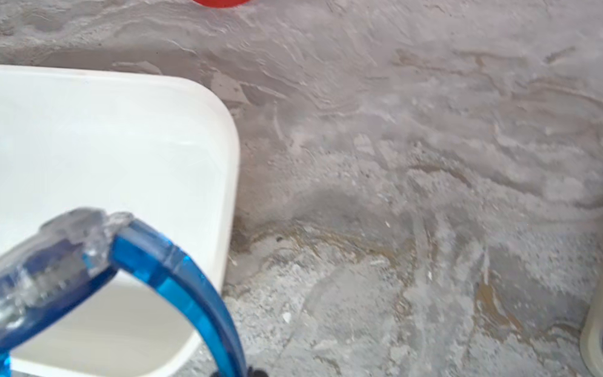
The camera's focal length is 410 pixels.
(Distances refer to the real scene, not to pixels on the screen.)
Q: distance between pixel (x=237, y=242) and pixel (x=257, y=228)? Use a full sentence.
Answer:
The direct distance between pixel (x=237, y=242) and pixel (x=257, y=228) works out to 1.6 centimeters.
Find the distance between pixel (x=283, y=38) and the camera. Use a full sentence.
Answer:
In this image, the depth of pixel (x=283, y=38) is roughly 31.9 centimeters.
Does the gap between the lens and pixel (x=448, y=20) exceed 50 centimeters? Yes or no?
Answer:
No
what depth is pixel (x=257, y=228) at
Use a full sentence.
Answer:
Looking through the camera, pixel (x=257, y=228) is about 27.9 centimeters away.
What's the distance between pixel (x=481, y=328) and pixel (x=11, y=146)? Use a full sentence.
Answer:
Pixel (x=11, y=146) lies at a distance from pixel (x=481, y=328) of about 35.2 centimeters.
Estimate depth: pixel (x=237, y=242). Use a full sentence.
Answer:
Pixel (x=237, y=242) has a depth from the camera of 27.6 centimeters.
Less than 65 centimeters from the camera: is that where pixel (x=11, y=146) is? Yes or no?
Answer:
Yes
